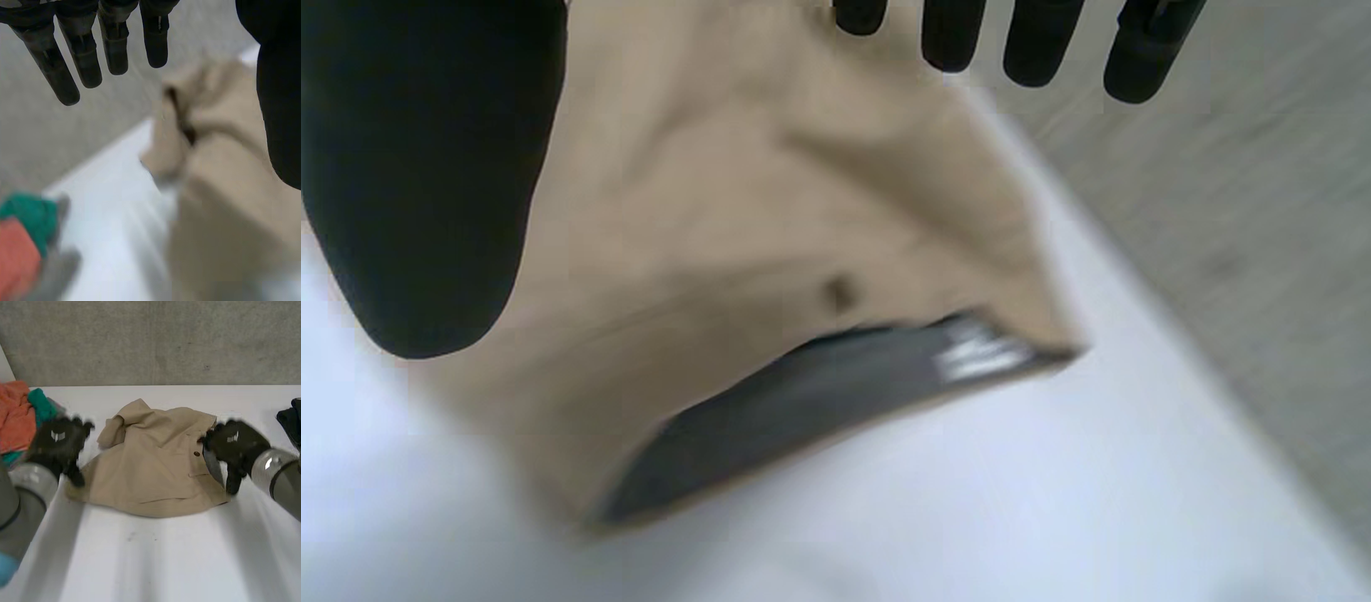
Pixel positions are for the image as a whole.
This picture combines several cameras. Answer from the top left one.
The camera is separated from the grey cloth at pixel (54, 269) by 30.1 cm.
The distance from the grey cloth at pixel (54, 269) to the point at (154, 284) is 13.8 cm.
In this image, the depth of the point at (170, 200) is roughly 33.3 cm.
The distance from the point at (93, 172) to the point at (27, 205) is 19.1 cm.
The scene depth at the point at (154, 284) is 23.6 cm.
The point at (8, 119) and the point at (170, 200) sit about 50.1 cm from each other.
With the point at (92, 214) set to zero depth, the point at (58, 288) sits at -13.2 cm.
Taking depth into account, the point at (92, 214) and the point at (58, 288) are 14.3 cm apart.
